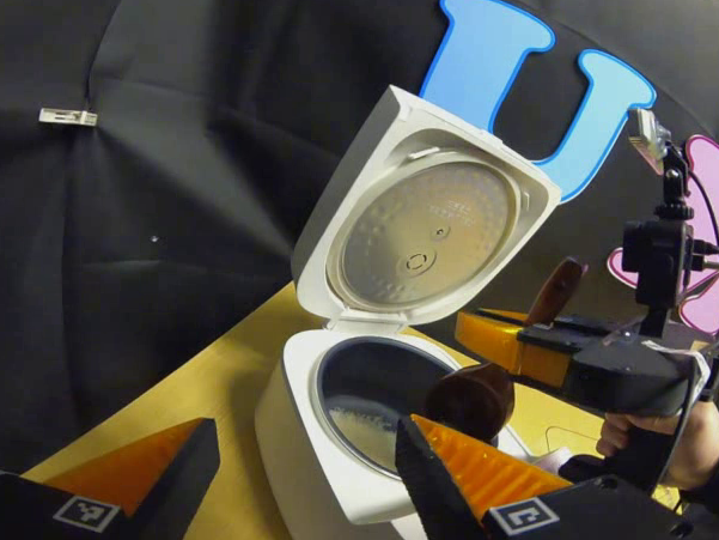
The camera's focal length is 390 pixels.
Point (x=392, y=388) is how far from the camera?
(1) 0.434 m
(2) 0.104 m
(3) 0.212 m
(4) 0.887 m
(1) 0.434 m
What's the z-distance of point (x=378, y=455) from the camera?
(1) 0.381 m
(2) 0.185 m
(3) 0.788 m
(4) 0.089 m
(1) 0.381 m
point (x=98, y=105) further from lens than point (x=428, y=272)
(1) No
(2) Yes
(2) Yes
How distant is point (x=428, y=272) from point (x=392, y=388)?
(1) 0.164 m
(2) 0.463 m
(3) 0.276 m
(1) 0.164 m
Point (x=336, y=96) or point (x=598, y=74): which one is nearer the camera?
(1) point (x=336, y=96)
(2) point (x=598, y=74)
(2) point (x=598, y=74)
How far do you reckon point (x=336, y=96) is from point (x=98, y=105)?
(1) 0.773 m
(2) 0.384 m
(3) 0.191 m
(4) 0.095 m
(2) 0.384 m
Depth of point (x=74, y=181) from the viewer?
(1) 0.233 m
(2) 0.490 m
(2) 0.490 m
